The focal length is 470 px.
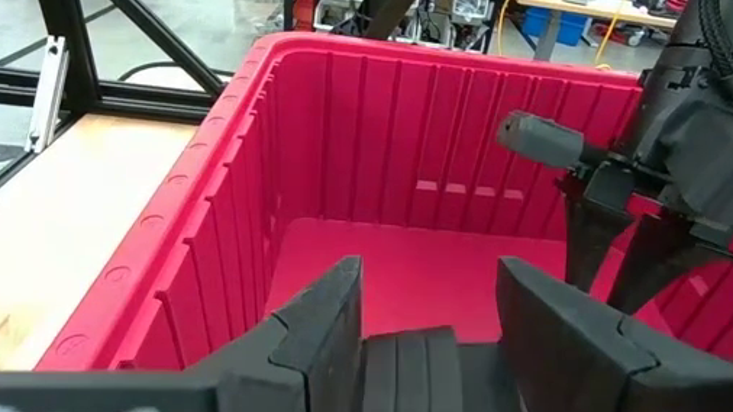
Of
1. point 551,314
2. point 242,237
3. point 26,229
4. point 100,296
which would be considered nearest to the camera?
point 551,314

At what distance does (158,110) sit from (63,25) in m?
0.15

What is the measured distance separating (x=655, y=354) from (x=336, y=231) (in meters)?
0.46

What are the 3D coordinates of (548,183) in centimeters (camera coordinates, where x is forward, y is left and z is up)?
(49.3, -19.3, 2.4)

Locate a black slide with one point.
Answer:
(410, 372)

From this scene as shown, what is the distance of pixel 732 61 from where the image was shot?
0.21m

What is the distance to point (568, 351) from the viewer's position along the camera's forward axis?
0.07 m

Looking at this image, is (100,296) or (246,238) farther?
(246,238)

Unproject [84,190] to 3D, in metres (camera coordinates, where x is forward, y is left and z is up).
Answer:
(0.538, 0.318, 0.017)

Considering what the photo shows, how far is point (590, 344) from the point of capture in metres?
0.07

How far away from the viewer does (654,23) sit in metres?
2.10

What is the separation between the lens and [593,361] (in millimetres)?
65

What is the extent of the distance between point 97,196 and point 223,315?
0.34 metres

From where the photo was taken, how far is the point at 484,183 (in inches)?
19.57

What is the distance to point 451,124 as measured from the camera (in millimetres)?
458

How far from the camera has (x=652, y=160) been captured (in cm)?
23.6

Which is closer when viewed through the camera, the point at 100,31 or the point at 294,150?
the point at 294,150

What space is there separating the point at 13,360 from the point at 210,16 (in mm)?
3706
